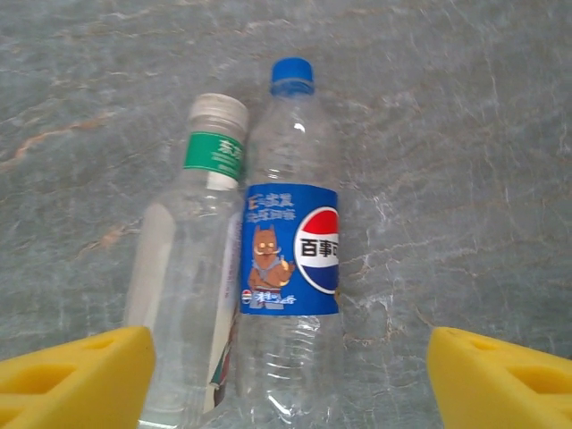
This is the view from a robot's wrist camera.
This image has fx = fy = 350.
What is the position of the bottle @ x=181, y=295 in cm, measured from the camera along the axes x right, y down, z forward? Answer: [-6.2, 4.8, 20.0]
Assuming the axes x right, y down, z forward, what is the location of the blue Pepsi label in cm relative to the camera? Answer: [0.0, 3.6, 19.8]
